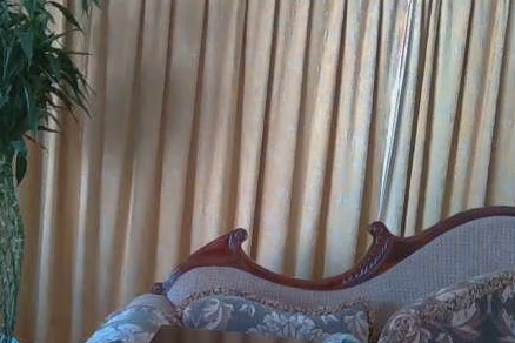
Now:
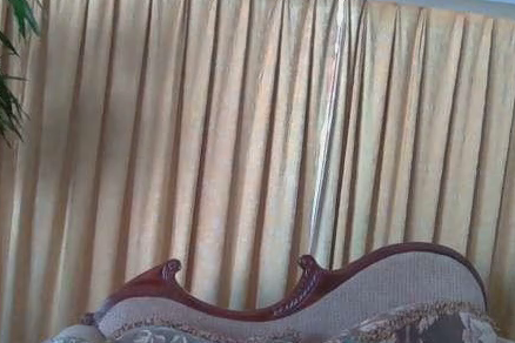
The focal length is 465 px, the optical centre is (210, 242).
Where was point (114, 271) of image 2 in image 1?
[180, 242]
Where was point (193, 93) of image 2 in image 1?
[255, 57]
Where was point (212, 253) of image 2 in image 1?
[277, 221]
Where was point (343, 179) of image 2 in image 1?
[417, 140]
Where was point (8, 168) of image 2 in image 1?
[76, 143]
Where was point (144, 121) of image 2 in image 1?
[205, 90]
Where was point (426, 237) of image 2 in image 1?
[511, 200]
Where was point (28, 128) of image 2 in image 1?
[94, 102]
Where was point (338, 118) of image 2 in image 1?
[410, 75]
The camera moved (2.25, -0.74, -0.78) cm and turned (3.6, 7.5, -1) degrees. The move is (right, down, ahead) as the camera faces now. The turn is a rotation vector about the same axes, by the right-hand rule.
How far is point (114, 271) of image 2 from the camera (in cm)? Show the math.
In image 1: (180, 242)
Lens distortion: small
With the camera's turn undone = (180, 242) rotated by (-3.6, -7.5, 1) degrees = (118, 270)
Disparity in x = 118 − 114 = 4 px, too small to triangulate
Depth ≈ 245.1 cm
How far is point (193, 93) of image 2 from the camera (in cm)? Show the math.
In image 1: (255, 57)
Lens distortion: small
With the camera's turn undone = (255, 57) rotated by (-3.6, -7.5, 1) degrees = (197, 91)
Disparity in x = 197 − 193 = 4 px, too small to triangulate
Depth ≈ 242.6 cm
